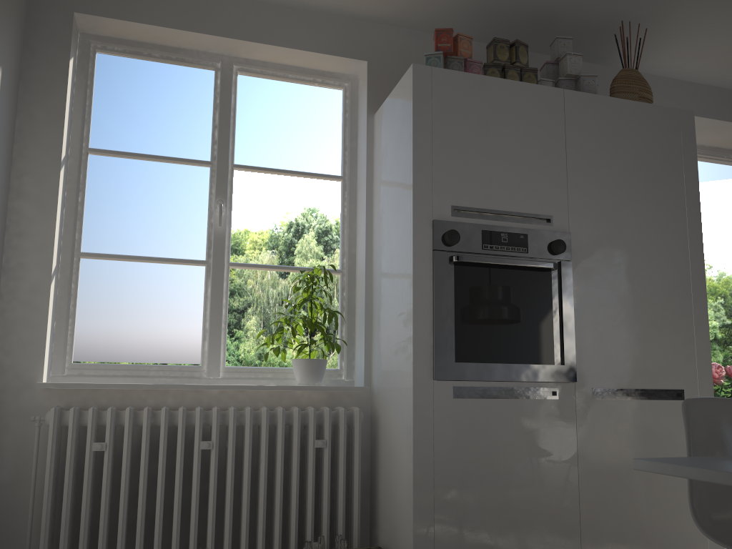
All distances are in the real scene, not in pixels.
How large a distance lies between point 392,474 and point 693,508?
1115 millimetres

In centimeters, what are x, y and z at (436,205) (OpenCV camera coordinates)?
(27, -36, 245)

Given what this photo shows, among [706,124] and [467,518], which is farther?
[706,124]

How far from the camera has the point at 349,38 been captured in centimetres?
301

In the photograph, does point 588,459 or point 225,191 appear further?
point 225,191

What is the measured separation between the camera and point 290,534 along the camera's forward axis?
2505mm

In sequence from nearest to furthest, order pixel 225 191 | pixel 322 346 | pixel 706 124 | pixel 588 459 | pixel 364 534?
1. pixel 588 459
2. pixel 364 534
3. pixel 225 191
4. pixel 706 124
5. pixel 322 346

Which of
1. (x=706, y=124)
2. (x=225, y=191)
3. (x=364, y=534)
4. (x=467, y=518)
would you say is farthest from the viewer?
(x=706, y=124)

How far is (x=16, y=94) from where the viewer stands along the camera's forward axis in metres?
2.50

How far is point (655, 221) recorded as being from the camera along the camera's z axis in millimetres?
2746

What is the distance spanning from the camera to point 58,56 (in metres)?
2.61

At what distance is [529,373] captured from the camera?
96.4 inches

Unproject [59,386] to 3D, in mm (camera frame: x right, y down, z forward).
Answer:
(-1141, 324, 2360)

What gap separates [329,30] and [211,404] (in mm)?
1799

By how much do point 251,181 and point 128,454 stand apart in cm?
1016

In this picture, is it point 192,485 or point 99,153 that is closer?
point 192,485

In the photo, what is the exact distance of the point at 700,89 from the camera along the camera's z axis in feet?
11.8

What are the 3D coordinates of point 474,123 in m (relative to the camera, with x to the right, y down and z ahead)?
(0.44, -0.71, 2.55)

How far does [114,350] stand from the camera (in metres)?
2.69

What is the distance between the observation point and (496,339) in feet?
8.01

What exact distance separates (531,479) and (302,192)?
10.6 m

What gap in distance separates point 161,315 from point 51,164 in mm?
752

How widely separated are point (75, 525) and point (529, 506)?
1.71 meters
